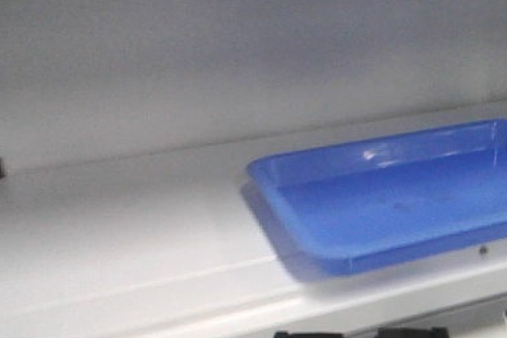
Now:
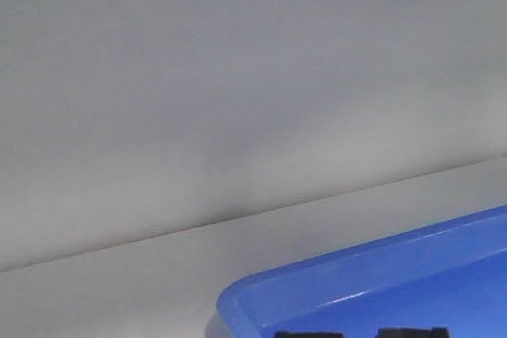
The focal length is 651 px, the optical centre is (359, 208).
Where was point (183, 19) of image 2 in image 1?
out of view
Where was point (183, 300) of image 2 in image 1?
[229, 174]
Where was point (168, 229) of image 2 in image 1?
[224, 139]
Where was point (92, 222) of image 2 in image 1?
[172, 129]
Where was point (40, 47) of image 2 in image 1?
[144, 5]
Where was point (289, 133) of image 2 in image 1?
[312, 75]
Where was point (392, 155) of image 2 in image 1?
[392, 97]
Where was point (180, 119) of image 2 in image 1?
[235, 60]
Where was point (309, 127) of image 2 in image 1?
[327, 72]
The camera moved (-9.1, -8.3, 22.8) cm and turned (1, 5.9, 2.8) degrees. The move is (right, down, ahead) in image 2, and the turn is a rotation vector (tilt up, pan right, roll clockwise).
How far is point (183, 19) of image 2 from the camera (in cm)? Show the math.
Match in image 1: out of view, so can't triangulate
Depth by eye ≈ 55.0 cm
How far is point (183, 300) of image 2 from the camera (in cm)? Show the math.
Match in image 1: (229, 174)
Lens distortion: small
With the camera's turn undone = (229, 174) rotated by (-1, -5.9, -2.8) degrees = (156, 193)
Disparity in y = 193 − 300 = -107 px
Pixels from centre = 193 − 208 = -15 px
Depth = (focal length × move down − pixels from centre × move ahead) ÷ disparity = (651 × (-8.3) − (-15) × 22.8) ÷ (-107) = (-5403.3 − (-342)) ÷ (-107) = -5061.3 ÷ (-107) = 47.3 cm
